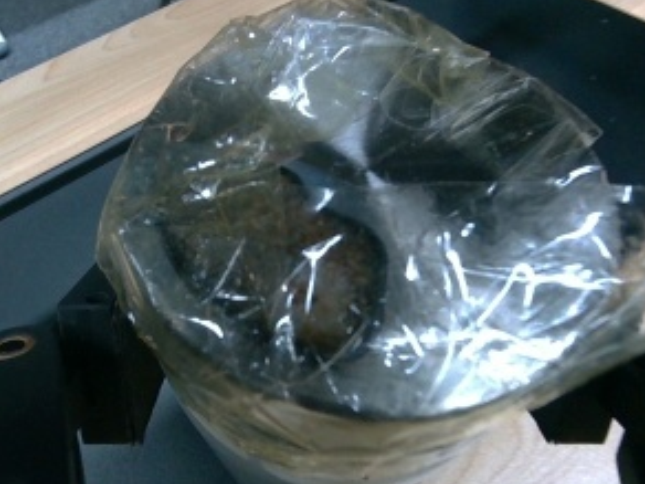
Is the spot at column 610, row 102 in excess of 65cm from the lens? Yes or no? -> No.
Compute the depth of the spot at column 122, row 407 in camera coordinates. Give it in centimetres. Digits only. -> 7.9
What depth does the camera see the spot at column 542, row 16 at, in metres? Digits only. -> 0.307
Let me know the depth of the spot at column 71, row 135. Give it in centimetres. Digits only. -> 25.5
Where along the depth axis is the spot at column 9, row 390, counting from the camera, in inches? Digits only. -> 2.4
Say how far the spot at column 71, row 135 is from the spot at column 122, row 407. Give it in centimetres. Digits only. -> 22.2
